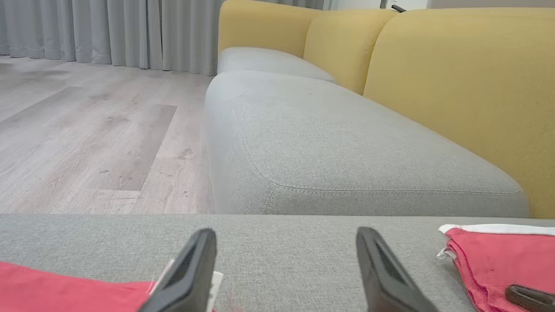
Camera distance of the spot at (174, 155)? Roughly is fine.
146 cm

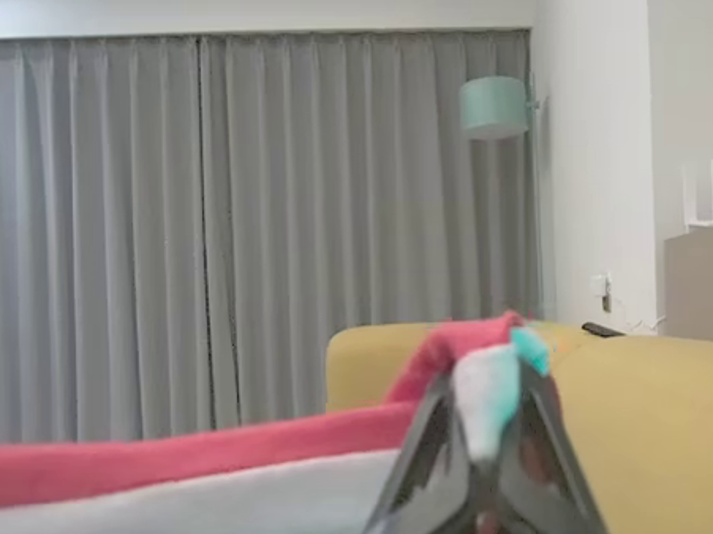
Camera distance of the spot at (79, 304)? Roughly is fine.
379 cm

